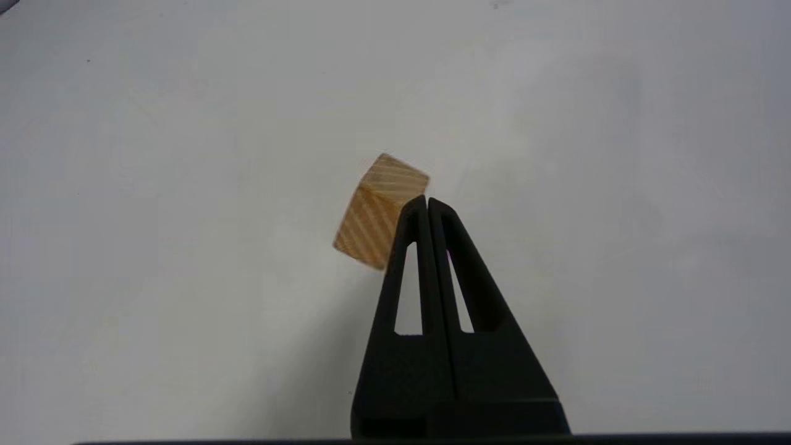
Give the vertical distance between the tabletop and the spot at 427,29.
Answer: 0 mm
